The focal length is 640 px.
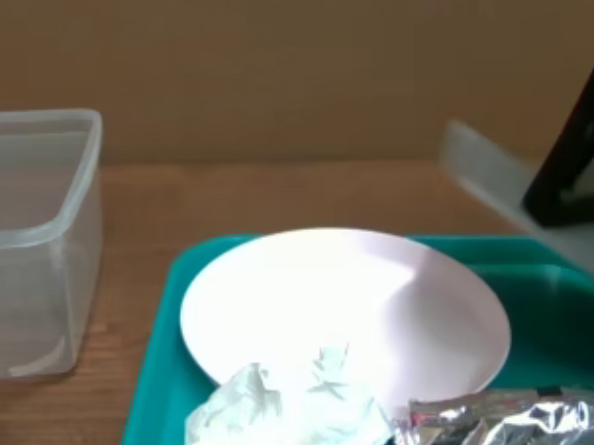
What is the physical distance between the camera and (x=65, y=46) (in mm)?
576

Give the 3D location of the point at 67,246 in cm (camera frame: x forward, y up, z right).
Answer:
(31.2, -1.2, -11.5)

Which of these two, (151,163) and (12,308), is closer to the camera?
(12,308)

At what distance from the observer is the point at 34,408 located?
0.33 m

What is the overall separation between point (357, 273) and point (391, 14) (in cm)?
26.3

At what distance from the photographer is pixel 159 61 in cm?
58.5

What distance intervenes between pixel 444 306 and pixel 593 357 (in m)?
0.09

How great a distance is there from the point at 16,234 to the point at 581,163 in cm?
24.6

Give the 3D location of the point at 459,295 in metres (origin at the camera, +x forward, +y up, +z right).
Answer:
(0.397, -0.045, 0.099)

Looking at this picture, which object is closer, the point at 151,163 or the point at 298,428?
the point at 298,428

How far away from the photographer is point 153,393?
1.062 ft

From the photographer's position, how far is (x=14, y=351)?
0.34 meters

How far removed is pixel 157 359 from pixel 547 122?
459 mm

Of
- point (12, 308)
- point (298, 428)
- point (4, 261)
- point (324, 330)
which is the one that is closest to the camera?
point (298, 428)

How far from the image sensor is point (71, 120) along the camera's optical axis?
1.413 feet

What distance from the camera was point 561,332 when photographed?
39.5 cm

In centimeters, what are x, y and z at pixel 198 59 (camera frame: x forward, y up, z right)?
(58.6, 14.9, -9.1)

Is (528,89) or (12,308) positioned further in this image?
(528,89)

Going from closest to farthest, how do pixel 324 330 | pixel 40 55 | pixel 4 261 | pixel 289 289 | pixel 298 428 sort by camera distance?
1. pixel 298 428
2. pixel 4 261
3. pixel 324 330
4. pixel 289 289
5. pixel 40 55

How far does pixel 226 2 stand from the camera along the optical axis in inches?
22.21

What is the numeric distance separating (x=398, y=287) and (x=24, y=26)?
1.347 feet

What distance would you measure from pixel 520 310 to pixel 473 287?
0.129ft

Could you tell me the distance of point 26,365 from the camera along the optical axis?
1.120 feet
